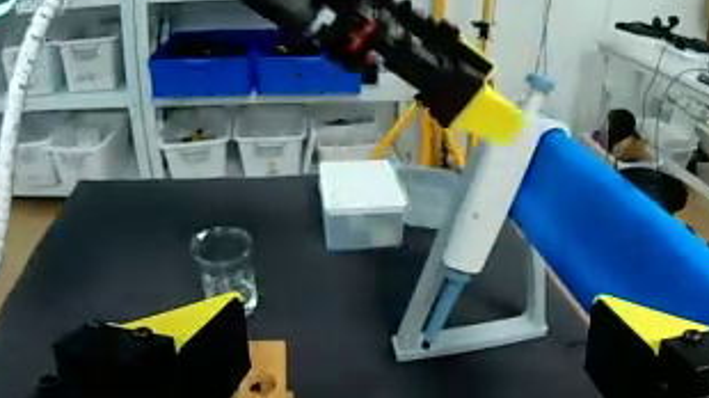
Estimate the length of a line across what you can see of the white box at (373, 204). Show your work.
Real size ≈ 10.3 cm
Opposite edges: (322, 208), (405, 202)
Apparent size = sqrt((405 - 322)^2 + (208 - 202)^2) = 83 px
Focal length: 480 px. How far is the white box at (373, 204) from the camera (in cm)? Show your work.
Distance from the camera = focal length * real size / apparent size = 480 * 10.3 / 83 = 59.6 cm
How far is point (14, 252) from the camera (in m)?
1.427
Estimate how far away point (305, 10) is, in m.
0.225
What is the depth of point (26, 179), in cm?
164.4
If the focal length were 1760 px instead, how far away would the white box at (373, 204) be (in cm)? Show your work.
Distance from the camera = focal length * real size / apparent size = 1760 * 10.3 / 83 = 218.4 cm
